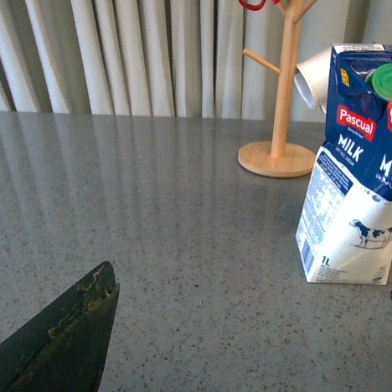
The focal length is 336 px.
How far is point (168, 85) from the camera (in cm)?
70.8
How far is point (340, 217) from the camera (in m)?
0.266
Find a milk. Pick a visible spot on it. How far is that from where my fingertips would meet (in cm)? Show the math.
Where the fingertips would meet: pixel (248, 266), depth ~ 10.2 cm
Milk: pixel (361, 166), depth ~ 25.2 cm
Forward = object depth - fingertip depth = 25.2 - 10.2 = 15.0 cm
Right of the fingertips ~ 9.9 cm
Down from the fingertips ~ -4.4 cm
Straight-line distance = sqrt(forward**2 + right**2 + down**2) = sqrt(15.0**2 + 9.9**2 + (-4.4)**2) = 18.5 cm
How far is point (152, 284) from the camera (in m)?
0.297
